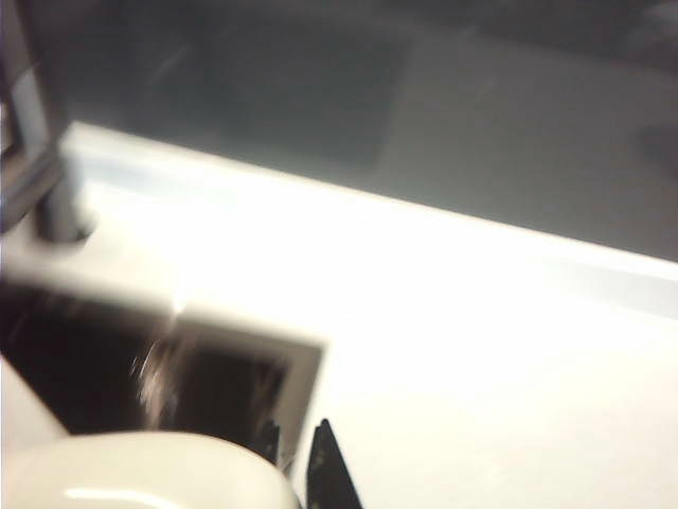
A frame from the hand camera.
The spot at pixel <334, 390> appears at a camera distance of 34.8 cm.
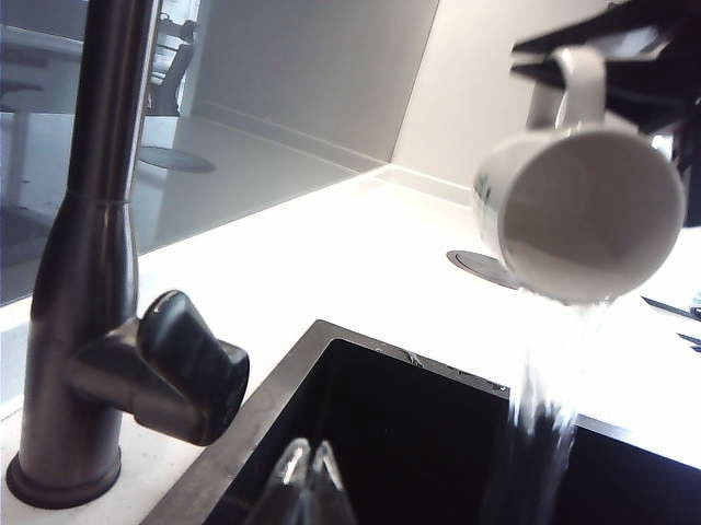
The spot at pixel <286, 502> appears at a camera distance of 8.0 cm.
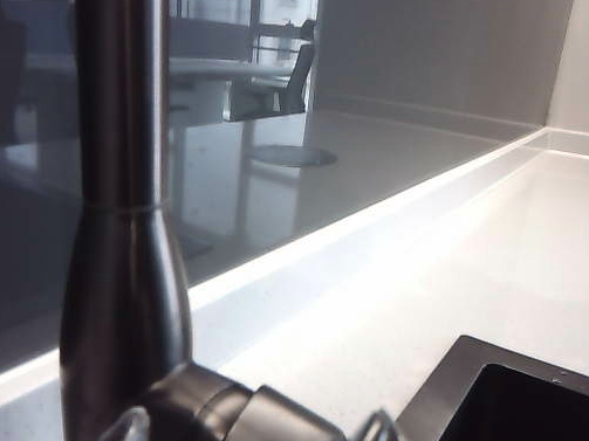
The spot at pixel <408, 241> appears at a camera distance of 56.3 cm.
